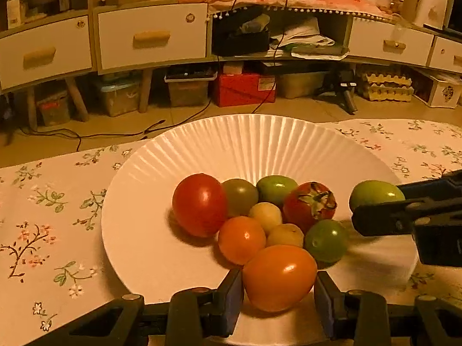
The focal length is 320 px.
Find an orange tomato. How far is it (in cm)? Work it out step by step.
Position in the image: (280, 277)
Endpoints: (250, 303), (306, 250)
Size in pixels = √((306 − 250)² + (303 − 250)²) = 77 px
True size ≈ 3.1 cm
Distance from the camera = focal length × true size ÷ size in pixels = 320 × 3.1 ÷ 77 = 12.9 cm
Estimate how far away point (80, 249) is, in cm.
16.8
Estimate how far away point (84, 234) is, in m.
0.18
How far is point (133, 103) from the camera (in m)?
0.88
